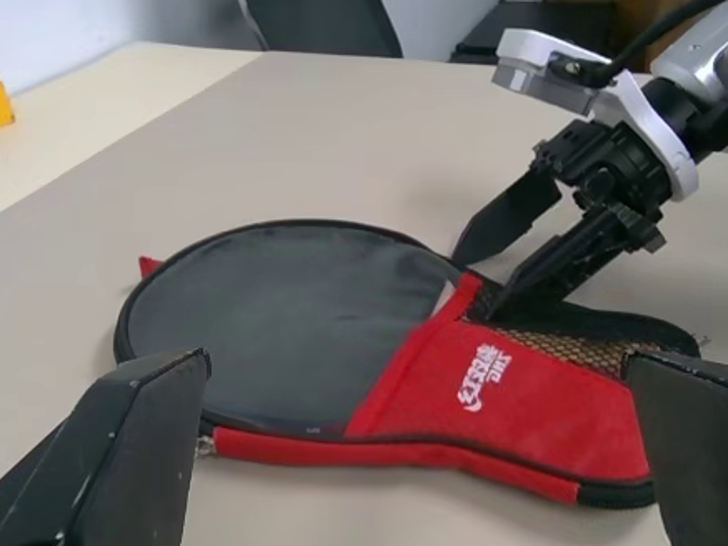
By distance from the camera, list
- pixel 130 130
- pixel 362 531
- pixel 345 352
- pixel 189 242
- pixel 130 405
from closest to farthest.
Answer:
pixel 130 405 → pixel 362 531 → pixel 345 352 → pixel 189 242 → pixel 130 130

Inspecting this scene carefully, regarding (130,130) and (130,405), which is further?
(130,130)

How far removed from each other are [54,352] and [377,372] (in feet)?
0.554

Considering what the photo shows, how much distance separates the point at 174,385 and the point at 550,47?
27.4cm

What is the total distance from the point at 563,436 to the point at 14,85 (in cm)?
74.3

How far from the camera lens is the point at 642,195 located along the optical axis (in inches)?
12.00

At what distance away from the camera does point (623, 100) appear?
11.75 inches

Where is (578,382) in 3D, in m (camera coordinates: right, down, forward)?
(0.089, 0.046, 0.271)

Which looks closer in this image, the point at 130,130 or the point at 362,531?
the point at 362,531

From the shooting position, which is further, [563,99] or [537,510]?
[563,99]

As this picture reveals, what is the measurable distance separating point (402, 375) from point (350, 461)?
0.049 m

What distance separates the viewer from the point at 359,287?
35.5 centimetres

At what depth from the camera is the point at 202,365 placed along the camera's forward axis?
10.3 centimetres

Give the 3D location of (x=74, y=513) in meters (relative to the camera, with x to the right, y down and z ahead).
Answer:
(-0.027, 0.022, 0.059)

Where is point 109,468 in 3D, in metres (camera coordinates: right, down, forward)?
(-0.026, 0.020, 0.064)

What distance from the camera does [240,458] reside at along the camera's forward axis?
26.2 centimetres

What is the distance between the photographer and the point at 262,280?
14.35 inches

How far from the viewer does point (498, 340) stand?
29.2 cm

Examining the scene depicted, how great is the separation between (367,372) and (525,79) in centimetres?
15.7

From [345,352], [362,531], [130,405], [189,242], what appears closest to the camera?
[130,405]

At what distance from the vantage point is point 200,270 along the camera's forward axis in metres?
0.373

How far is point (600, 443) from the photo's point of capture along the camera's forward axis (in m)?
0.245

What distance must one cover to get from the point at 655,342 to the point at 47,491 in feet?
0.969
